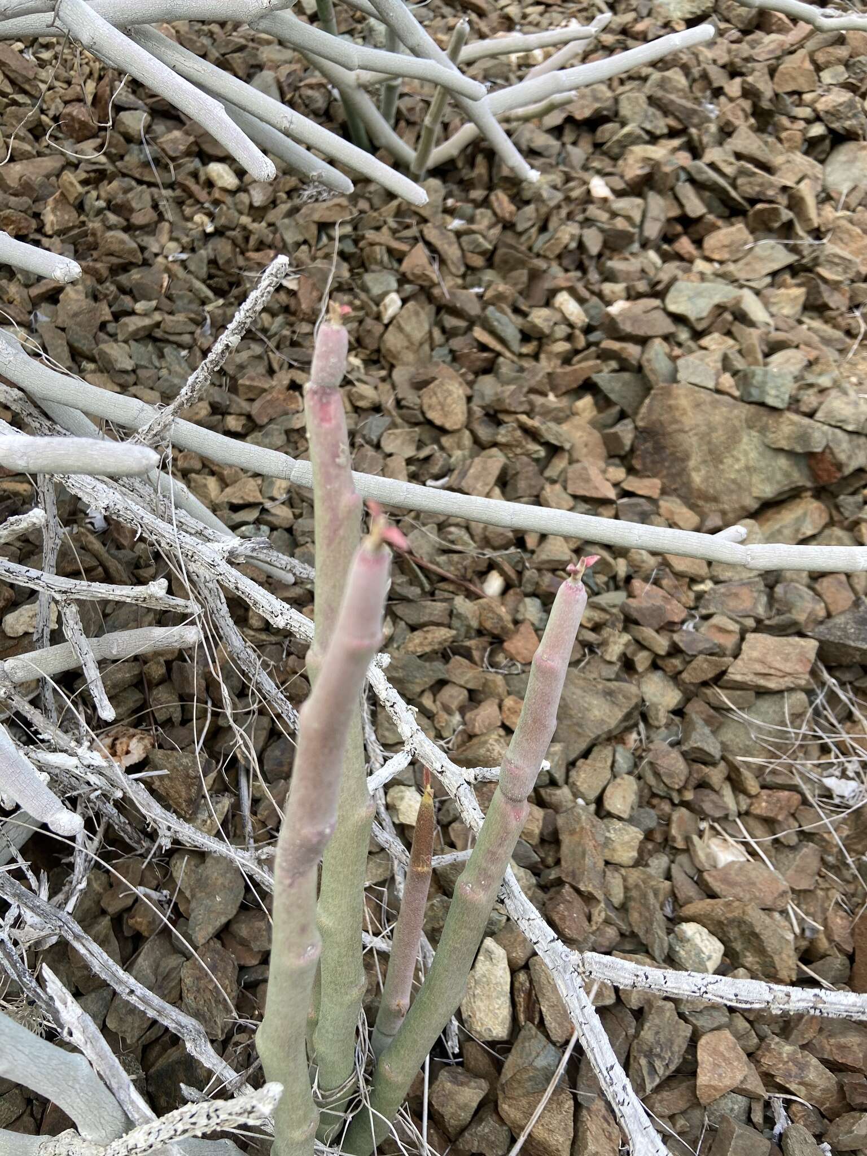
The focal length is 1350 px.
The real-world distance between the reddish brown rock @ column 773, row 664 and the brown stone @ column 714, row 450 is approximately 17.1 centimetres.
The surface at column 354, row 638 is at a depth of 40.5 centimetres.
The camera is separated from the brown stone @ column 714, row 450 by 93.7 centimetres.
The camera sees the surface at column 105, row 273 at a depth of 91.0 centimetres.
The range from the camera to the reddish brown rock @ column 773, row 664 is 84.3 centimetres.
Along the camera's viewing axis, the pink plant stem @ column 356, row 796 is 50.8 centimetres out.
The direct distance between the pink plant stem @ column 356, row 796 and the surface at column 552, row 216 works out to 63.9 centimetres.
